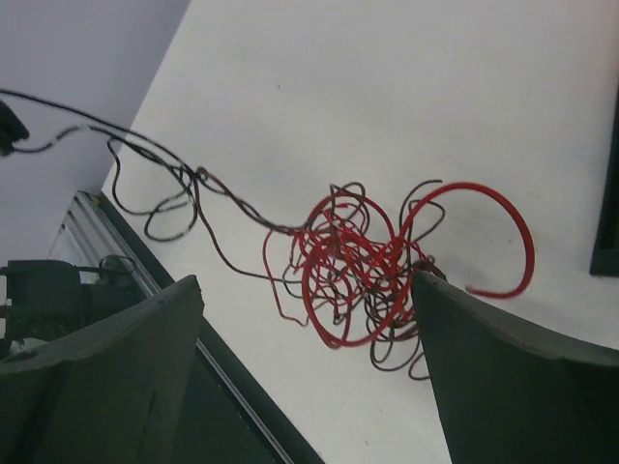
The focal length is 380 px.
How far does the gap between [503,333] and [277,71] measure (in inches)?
16.82

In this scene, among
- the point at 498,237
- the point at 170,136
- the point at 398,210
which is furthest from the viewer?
the point at 170,136

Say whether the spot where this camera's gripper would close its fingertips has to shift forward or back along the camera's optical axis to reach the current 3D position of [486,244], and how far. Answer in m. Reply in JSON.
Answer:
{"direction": "forward", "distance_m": 0.125}

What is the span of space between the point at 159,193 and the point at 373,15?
35.9 centimetres

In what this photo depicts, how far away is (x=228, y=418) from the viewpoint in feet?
1.241

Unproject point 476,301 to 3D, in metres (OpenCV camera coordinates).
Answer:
(0.048, 0.019, 0.110)

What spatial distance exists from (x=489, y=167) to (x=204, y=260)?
0.321 m

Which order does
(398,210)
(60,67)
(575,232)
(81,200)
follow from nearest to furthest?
(575,232), (398,210), (60,67), (81,200)

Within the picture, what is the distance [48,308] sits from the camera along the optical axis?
1.299 feet

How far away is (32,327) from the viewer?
392 millimetres

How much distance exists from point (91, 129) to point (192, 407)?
510mm

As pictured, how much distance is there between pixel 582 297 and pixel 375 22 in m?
0.306

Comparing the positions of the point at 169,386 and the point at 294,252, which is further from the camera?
the point at 294,252

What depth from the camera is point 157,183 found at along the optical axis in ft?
1.787

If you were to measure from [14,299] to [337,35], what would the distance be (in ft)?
1.420

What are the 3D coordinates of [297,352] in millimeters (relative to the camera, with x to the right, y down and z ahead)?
(-12, 107, 350)

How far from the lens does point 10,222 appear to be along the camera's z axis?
644mm

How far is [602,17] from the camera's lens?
10.24 inches

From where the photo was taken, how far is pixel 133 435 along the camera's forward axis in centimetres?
9.0

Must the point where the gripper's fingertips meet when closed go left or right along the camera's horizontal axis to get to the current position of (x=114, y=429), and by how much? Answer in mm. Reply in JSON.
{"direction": "left", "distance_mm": 41}

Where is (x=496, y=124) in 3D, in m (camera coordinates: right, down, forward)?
(0.142, -0.086, 0.287)

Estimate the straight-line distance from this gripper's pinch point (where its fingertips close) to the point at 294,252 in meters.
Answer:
0.227

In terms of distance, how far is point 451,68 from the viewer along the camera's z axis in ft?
1.041

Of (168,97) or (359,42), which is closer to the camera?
(359,42)

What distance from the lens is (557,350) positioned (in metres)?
0.073

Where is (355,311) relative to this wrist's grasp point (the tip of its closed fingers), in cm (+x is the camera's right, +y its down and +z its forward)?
(4.0, 4.7, 17.6)

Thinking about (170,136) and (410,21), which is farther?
(170,136)
